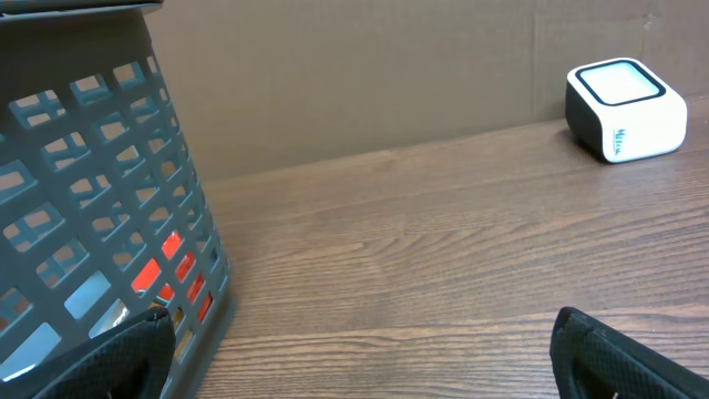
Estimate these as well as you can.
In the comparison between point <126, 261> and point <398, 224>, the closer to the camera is point <126, 261>.
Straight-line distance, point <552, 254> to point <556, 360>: 11.0 inches.
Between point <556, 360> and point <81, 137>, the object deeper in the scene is point <81, 137>.
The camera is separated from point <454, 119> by 23.4 inches.
